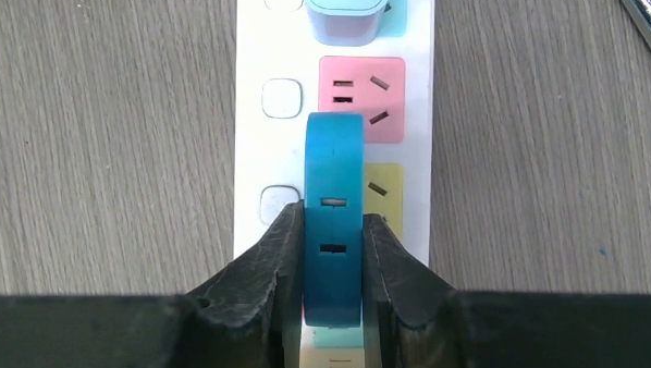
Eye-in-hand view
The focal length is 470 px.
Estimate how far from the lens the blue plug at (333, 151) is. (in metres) 0.130 metres
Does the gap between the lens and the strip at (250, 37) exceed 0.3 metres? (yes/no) No
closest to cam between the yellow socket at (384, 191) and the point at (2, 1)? The yellow socket at (384, 191)
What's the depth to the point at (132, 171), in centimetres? 21.6 centimetres
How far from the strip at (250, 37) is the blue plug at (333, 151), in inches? 3.0 inches
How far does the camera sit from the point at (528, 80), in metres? 0.212 metres
